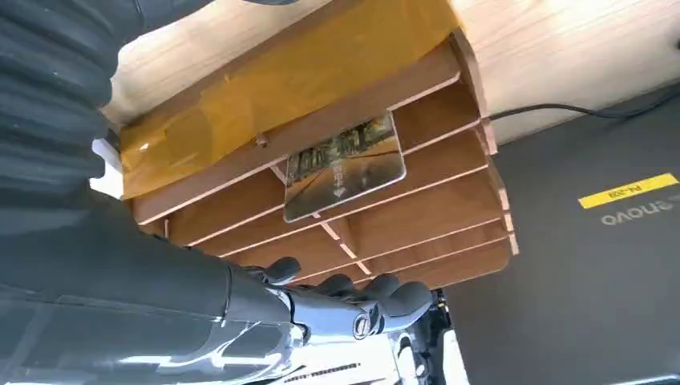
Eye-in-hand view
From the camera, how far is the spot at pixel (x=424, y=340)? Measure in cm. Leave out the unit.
200.2
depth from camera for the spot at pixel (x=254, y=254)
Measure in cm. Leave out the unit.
27.5
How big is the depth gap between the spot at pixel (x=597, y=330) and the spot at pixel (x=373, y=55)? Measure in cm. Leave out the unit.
9.7
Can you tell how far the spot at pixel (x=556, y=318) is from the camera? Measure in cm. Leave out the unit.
27.2
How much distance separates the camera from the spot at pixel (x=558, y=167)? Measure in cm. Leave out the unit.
34.3
